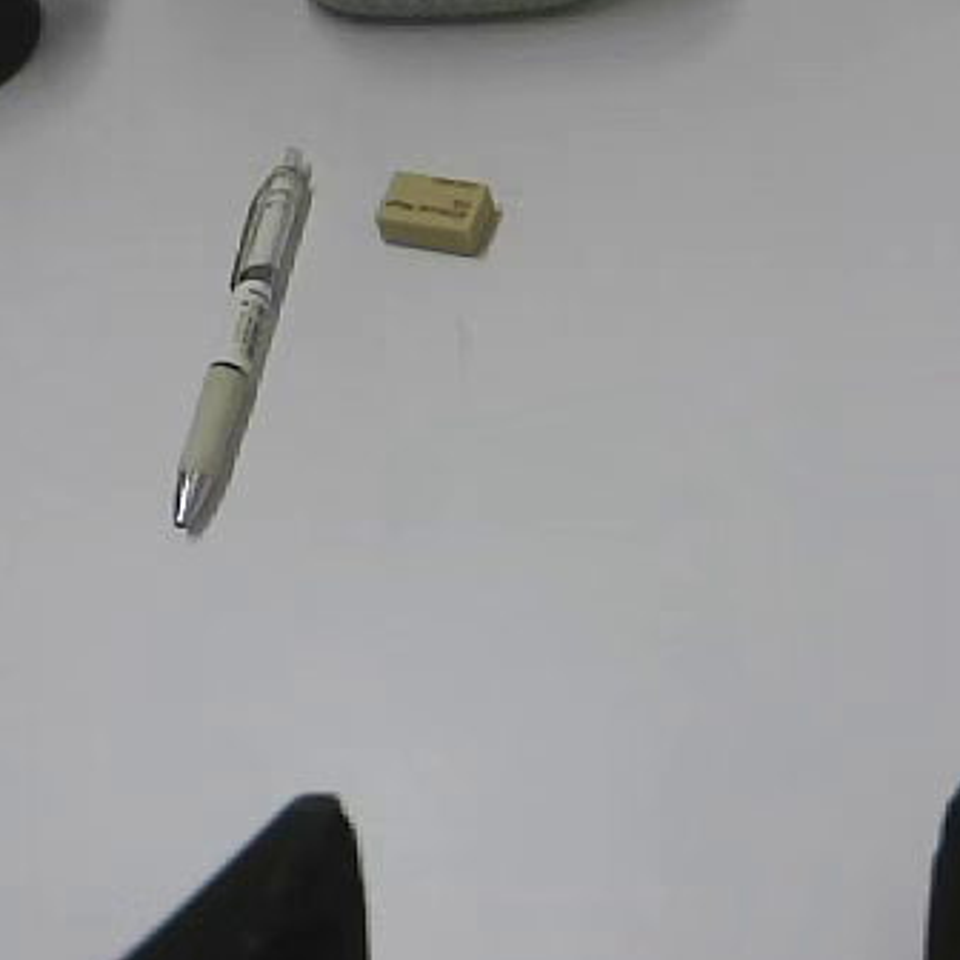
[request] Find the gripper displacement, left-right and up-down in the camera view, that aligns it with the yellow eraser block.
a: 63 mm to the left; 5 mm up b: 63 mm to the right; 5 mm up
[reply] a
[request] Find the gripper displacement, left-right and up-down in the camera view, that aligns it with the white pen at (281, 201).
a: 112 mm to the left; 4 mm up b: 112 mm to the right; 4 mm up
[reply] a
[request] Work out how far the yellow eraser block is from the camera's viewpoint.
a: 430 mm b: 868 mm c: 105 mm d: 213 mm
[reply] a
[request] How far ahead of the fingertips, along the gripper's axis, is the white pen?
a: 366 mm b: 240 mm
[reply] a
